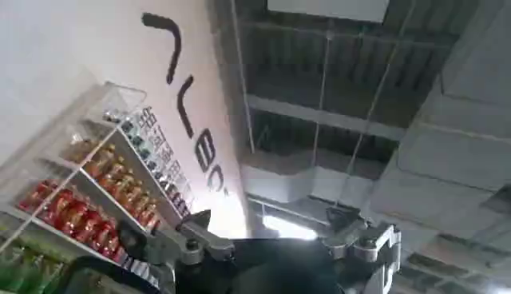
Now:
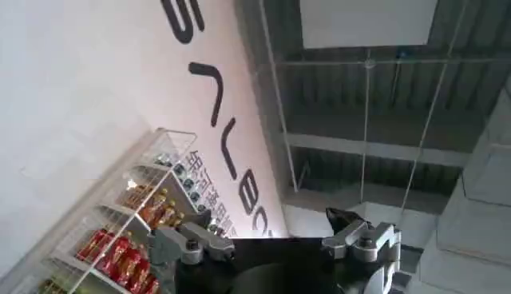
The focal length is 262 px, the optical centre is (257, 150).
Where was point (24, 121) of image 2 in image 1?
out of view
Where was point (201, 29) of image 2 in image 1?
out of view
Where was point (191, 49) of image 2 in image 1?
out of view
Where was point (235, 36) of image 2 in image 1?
out of view
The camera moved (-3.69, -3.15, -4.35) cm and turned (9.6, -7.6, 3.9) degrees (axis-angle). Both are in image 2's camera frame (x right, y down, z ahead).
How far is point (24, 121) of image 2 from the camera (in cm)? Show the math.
Same point in image 1: out of view, so can't triangulate
Depth: about 76.8 cm
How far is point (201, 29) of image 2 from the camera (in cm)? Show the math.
Same point in image 1: out of view, so can't triangulate
Depth: about 143.9 cm
